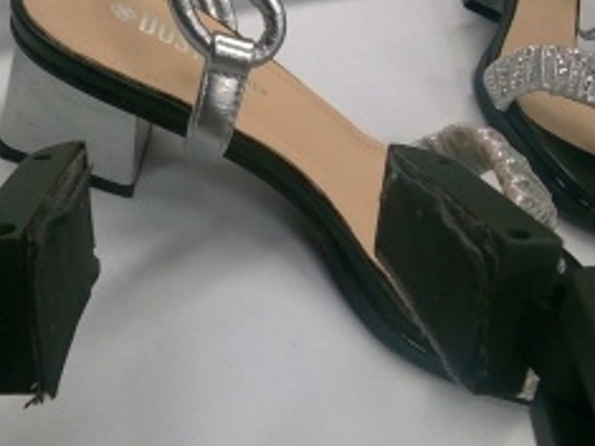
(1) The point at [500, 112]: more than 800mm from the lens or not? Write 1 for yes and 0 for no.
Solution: 0
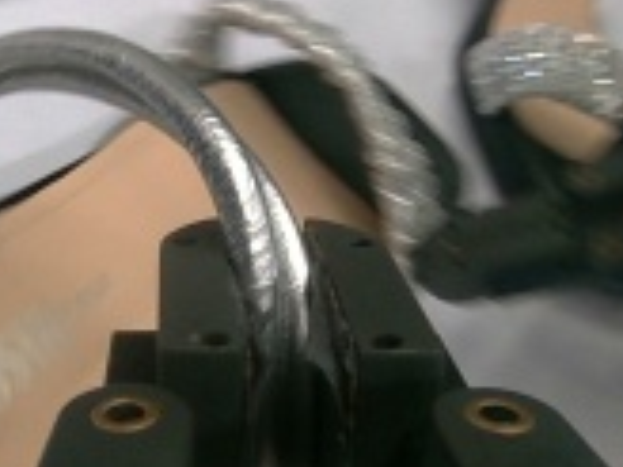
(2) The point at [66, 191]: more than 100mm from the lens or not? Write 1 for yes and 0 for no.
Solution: 1
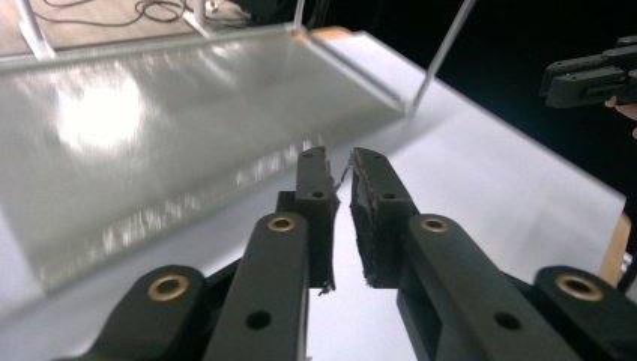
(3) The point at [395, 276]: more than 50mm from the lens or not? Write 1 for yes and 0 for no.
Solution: 1
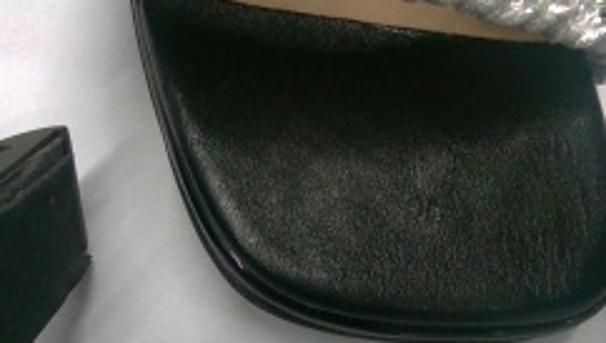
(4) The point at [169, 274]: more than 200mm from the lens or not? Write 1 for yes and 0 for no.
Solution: 0
